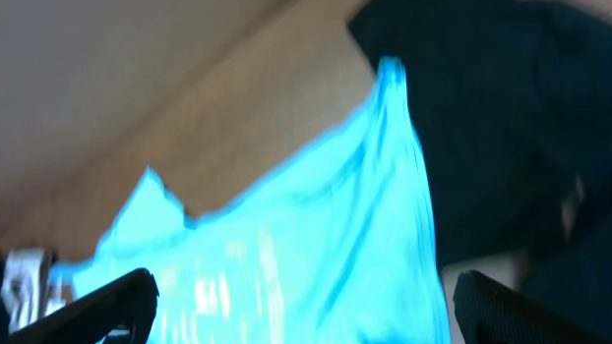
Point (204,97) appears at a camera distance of 53.5 cm.
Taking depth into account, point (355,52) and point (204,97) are 26.1 cm apart.
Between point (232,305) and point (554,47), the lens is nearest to point (554,47).
